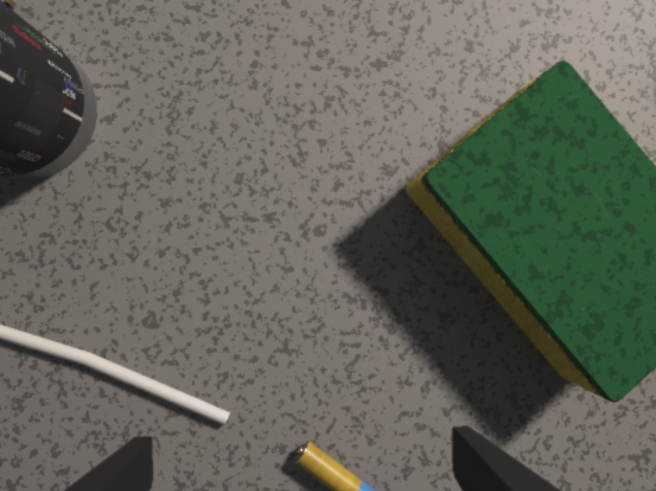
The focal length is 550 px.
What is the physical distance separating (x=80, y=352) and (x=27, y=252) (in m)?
0.050

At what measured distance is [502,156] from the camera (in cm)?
21.0

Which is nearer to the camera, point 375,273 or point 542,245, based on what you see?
point 542,245

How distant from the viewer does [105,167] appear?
0.243 meters

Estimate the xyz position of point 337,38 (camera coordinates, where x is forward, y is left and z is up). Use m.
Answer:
(0.248, -0.005, 0.095)

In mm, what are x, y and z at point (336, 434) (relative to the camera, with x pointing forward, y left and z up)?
(247, -4, -84)

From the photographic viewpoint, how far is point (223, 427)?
245 millimetres

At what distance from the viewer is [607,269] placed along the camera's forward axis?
21.1 centimetres

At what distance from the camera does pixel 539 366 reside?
25.2cm

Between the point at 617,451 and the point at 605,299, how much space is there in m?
0.088

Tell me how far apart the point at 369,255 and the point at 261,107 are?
0.270 ft

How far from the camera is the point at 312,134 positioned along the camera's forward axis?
0.811ft

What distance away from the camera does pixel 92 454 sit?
0.795ft

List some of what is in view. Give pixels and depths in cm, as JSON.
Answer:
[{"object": "sponge", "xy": [578, 234], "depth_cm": 21.1}, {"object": "battery", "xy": [341, 481], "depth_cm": 23.7}]

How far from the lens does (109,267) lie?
0.243 meters

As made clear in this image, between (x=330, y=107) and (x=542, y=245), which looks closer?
(x=542, y=245)

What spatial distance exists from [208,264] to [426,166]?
0.108 m
